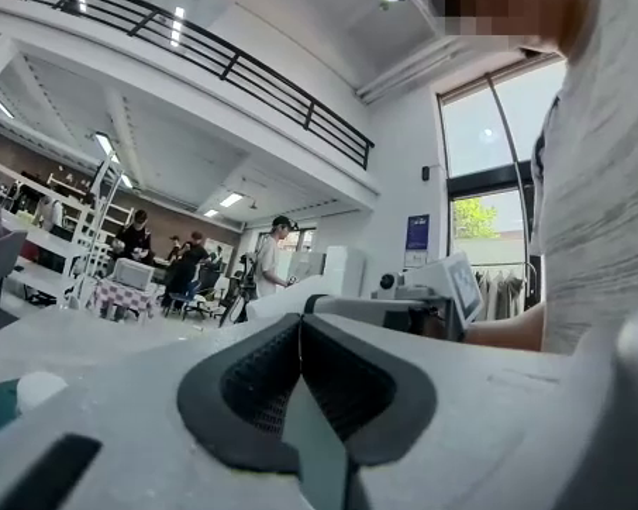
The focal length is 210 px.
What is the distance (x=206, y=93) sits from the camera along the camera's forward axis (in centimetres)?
162.3

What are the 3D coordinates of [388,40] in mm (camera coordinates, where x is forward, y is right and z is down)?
(2500, 1350, -3687)

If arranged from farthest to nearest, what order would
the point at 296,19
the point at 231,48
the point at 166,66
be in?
the point at 296,19 → the point at 231,48 → the point at 166,66

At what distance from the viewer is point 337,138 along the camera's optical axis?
2.985 metres

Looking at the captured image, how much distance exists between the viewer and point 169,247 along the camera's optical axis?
477.9cm

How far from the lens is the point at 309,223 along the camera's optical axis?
4585mm

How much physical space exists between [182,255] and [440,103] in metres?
5.818

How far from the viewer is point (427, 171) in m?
2.646

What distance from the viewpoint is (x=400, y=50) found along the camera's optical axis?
8.681 feet

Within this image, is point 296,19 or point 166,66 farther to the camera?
point 296,19

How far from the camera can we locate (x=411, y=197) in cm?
281.5

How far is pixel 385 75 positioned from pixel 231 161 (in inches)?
126.14

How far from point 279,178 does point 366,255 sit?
6.367 ft

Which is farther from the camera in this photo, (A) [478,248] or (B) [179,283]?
(B) [179,283]

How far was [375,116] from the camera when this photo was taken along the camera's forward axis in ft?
11.976

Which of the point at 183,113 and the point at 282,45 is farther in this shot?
the point at 282,45

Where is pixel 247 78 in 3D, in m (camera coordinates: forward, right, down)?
(2.055, -0.918, -2.277)

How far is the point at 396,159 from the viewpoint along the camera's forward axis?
312.8cm

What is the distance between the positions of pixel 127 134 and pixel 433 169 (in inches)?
193.04

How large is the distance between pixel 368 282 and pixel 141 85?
3.630 metres

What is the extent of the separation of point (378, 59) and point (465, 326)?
15.536ft

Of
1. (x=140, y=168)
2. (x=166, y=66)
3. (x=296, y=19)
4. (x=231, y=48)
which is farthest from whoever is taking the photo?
(x=140, y=168)

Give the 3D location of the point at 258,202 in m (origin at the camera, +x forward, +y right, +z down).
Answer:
(4.588, -1.382, -1.185)
